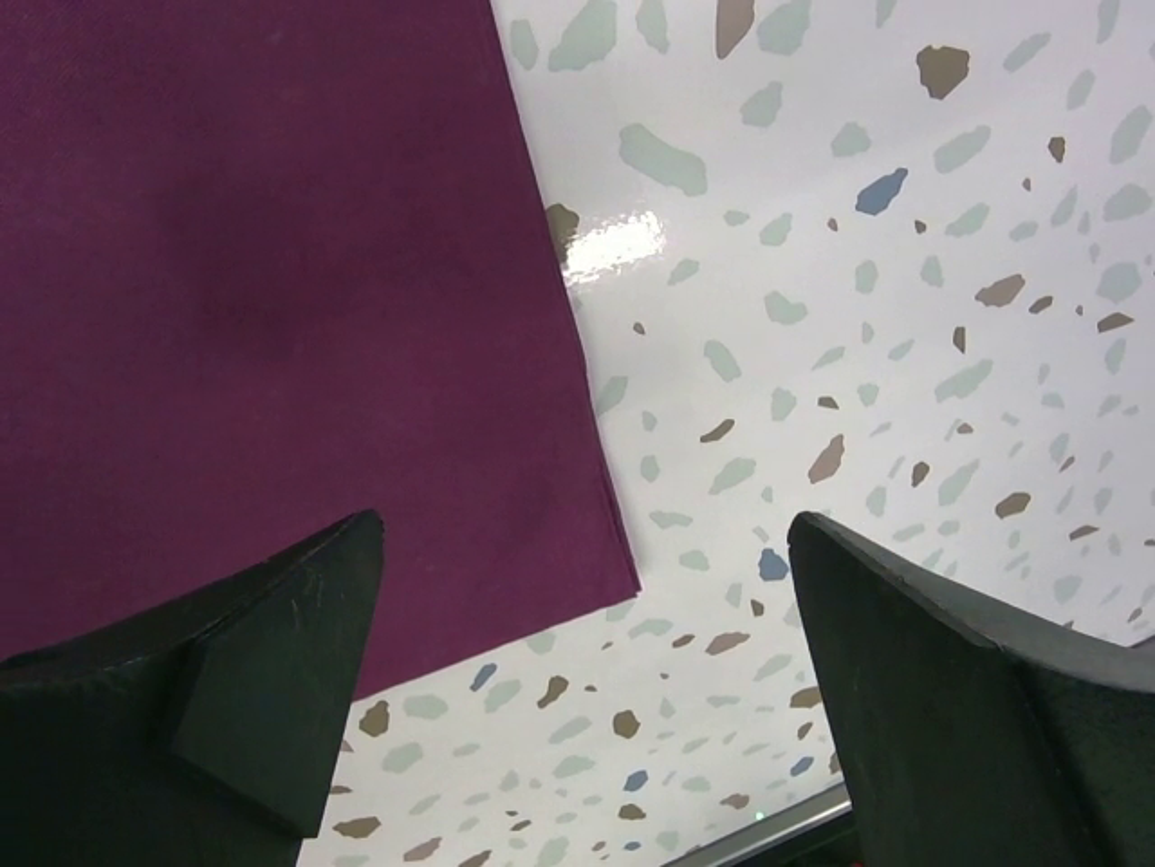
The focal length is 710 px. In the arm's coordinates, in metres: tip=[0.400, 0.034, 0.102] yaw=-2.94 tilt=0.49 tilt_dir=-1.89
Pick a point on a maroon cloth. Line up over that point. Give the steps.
Maroon cloth: at (286, 311)
Going straight down, the gripper lands at: (515, 381)
Error right in the picture ≈ -0.064 m
Error up in the picture ≈ 0.027 m
Picture right, in the arm's axes = (cos(yaw), sin(yaw)) = (cos(-2.94), sin(-2.94)) = (-0.980, -0.200)
Picture up, in the arm's axes = (-sin(yaw), cos(yaw)) = (0.200, -0.980)
Move = error right * picture right + error up * picture up = -0.064 * (-0.980, -0.200) + 0.027 * (0.200, -0.980) = (0.068, -0.014) m
New position = tip + move = (0.400, 0.034) + (0.068, -0.014) = (0.468, 0.020) m
Distance to move = sqrt(0.068^2 + (-0.014)^2) = 0.069 m
Already lined up (within 0.02 m)? 0.069 >= 0.02, so no
